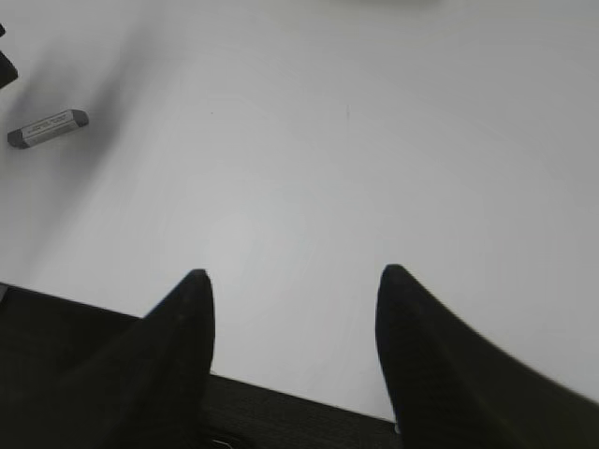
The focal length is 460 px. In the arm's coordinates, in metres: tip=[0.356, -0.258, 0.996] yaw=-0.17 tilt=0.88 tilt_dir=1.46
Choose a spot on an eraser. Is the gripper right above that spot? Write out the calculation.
Eraser: pixel (44, 130)
Where the gripper would land: (315, 381)
Gap right in the picture ≈ -0.229 m
Gap up in the picture ≈ 0.208 m
Picture right, in the arm's axes = (cos(yaw), sin(yaw)) = (cos(-0.17), sin(-0.17)) = (0.986, -0.169)
Picture up, in the arm's axes = (-sin(yaw), cos(yaw)) = (0.169, 0.986)
Move = gap right × picture right + gap up × picture up = -0.229 × (0.986, -0.169) + 0.208 × (0.169, 0.986) = (-0.191, 0.244) m
Goal = tip + move = (0.356, -0.258) + (-0.191, 0.244) = (0.165, -0.014) m
Length of the move = √((-0.191)² + 0.244²) = 0.310 m
Lined up (within 0.02 m)? 0.310 ≥ 0.02, so no
